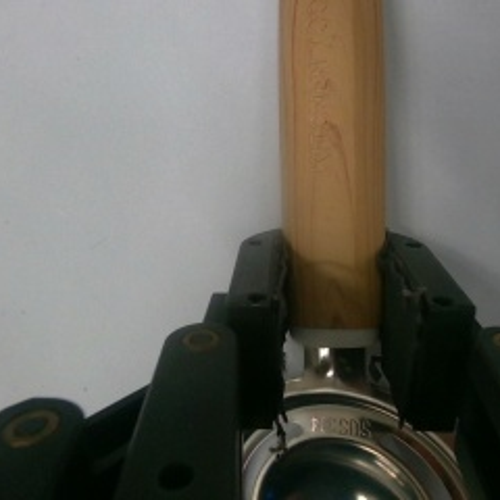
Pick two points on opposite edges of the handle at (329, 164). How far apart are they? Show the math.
Real size ≈ 2.0 cm
Opposite edges: (282, 164), (384, 164)
Apparent size = 384 − 282 = 102 px
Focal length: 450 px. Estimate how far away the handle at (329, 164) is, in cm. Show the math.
Distance = focal length × real size / apparent size = 450 × 2.0 / 102 = 8.8 cm
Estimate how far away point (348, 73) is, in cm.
8.4
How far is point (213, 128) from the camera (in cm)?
11.4
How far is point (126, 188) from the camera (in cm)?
11.9
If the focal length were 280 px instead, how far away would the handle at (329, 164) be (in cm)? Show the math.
Distance = focal length × real size / apparent size = 280 × 2.0 / 102 = 5.5 cm
